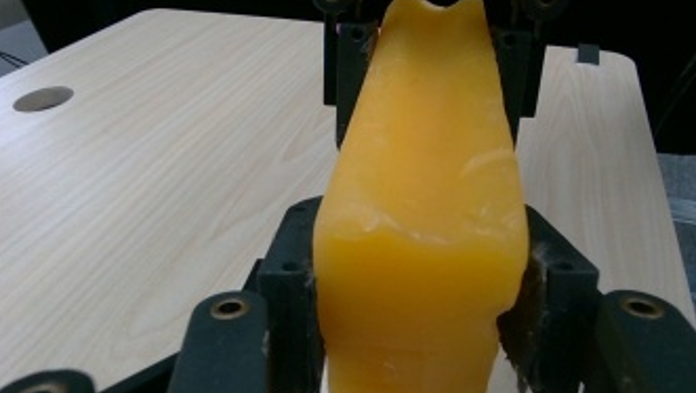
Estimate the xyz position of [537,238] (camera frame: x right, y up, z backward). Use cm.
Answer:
(3.5, -0.8, -8.2)

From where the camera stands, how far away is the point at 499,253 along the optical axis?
66 millimetres

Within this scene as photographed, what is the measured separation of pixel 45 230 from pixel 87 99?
0.182 metres

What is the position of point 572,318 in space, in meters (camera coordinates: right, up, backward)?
(0.037, -0.020, -0.072)

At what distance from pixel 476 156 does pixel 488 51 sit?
0.052 m

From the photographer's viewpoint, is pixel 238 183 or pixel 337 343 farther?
pixel 238 183

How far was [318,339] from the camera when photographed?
0.077 m

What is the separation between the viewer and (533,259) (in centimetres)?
7.6

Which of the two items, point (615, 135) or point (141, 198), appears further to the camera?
point (615, 135)

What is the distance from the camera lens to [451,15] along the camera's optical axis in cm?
13.0

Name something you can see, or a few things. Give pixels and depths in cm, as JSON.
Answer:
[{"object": "block", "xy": [419, 209], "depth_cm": 7.0}]

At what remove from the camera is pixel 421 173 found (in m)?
0.076

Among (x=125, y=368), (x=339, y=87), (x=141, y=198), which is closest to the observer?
(x=339, y=87)

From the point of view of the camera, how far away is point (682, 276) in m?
0.237

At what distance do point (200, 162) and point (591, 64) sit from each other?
0.386 m

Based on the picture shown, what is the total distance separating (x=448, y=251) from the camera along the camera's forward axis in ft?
0.216

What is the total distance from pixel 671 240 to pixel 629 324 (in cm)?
24.6

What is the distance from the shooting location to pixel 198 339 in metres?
0.063
